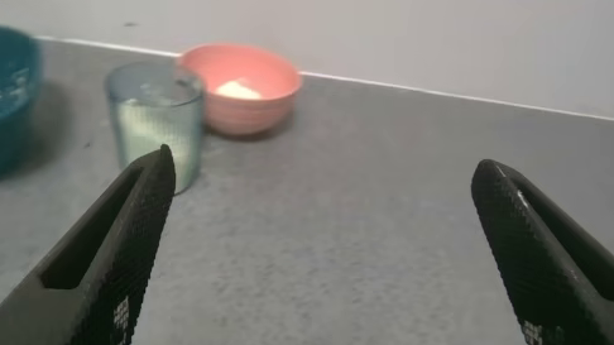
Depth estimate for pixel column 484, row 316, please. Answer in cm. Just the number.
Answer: 36.6
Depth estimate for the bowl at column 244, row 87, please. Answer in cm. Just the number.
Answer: 55.5
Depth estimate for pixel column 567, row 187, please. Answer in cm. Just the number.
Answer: 57.5
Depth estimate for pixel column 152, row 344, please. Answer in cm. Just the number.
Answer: 28.4
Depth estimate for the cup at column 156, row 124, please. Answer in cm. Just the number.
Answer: 34.7
